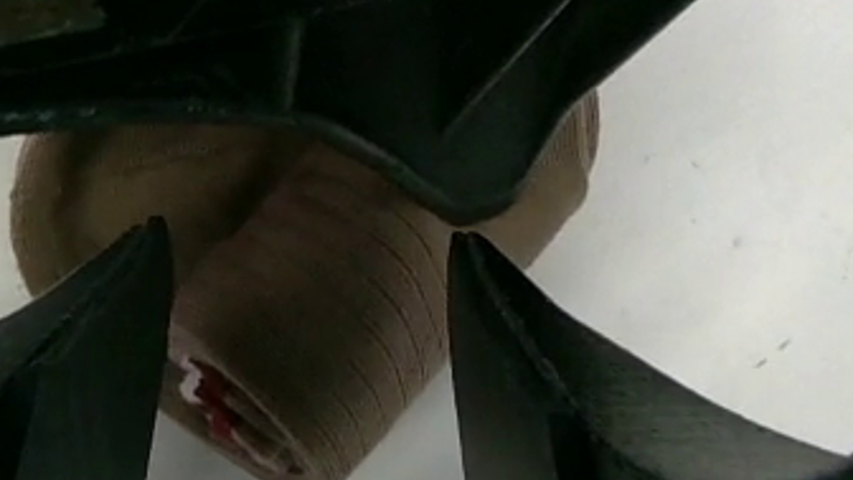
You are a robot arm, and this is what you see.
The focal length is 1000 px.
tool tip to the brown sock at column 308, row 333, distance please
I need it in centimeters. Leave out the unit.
1.7
